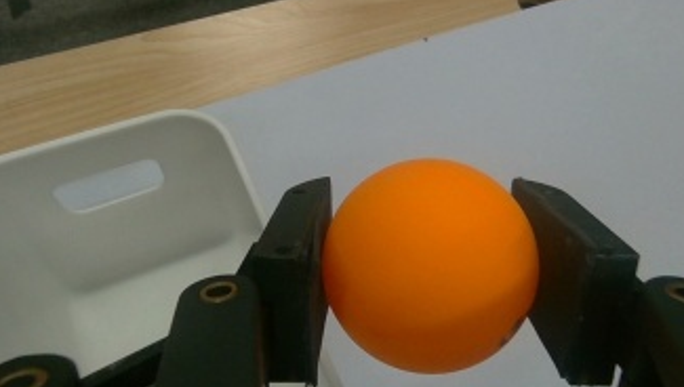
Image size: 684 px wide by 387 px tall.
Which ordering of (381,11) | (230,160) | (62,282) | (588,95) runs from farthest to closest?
(381,11), (588,95), (62,282), (230,160)

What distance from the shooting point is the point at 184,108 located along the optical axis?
33.2 cm

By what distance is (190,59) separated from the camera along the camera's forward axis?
35.5 centimetres

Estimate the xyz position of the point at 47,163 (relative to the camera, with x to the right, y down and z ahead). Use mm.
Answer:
(-108, -11, 175)

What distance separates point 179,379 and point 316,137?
255mm

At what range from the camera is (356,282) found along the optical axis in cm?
8.1

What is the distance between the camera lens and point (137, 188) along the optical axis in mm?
279

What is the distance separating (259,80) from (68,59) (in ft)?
0.449

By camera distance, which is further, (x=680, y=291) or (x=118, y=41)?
(x=118, y=41)

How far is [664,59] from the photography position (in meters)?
0.366

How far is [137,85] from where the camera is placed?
33.9cm

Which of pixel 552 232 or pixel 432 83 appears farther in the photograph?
pixel 432 83

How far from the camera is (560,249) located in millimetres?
79

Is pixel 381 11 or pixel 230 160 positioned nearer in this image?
pixel 230 160

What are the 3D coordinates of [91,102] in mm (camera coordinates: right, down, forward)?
(-172, -63, 329)

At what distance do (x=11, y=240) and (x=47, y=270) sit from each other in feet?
0.092

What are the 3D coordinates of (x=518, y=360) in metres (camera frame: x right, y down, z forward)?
(0.096, 0.091, 0.238)

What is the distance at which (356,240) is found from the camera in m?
0.083

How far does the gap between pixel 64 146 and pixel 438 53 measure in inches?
10.36

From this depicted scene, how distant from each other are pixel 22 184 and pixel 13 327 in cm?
5.3

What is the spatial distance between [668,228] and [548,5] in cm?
21.7

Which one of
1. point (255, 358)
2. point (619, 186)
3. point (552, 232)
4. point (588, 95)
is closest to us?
point (255, 358)

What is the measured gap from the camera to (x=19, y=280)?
0.192 m
